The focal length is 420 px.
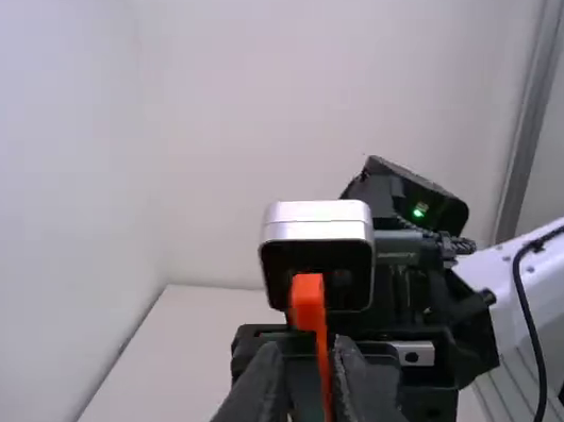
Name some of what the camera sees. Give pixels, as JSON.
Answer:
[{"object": "orange-red strap", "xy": [309, 302]}]

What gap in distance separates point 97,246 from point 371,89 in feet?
1.954

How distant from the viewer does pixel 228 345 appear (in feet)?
2.785

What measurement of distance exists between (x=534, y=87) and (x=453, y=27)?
7.62 inches

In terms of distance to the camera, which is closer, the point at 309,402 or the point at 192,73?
the point at 309,402

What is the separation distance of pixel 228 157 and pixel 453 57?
502 millimetres

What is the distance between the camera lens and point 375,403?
69 millimetres

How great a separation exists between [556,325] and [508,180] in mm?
372

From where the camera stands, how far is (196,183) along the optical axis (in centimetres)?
94.4

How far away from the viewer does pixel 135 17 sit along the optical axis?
2.707 feet

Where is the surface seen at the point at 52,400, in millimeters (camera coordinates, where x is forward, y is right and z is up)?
(642, -345, -286)

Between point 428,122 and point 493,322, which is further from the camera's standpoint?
point 428,122

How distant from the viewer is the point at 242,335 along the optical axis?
198mm

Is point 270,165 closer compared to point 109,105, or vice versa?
point 109,105

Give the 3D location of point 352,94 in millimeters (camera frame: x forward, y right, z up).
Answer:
(833, 143, 237)

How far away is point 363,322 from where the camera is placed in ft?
0.686

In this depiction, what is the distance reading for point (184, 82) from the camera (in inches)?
33.83

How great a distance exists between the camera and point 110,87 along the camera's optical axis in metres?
0.763
